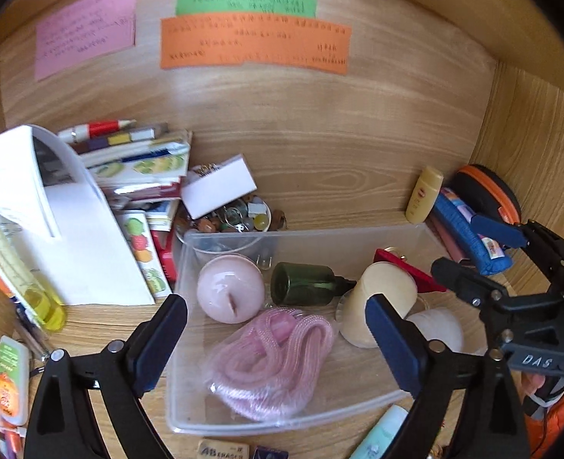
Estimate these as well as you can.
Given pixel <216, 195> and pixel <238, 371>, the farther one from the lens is pixel <216, 195>.
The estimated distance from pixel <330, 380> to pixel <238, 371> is 100 millimetres.
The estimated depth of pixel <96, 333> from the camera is 178 millimetres.
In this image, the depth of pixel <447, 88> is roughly 254 millimetres.
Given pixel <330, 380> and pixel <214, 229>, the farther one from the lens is pixel <214, 229>.
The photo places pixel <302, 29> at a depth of 187 millimetres.
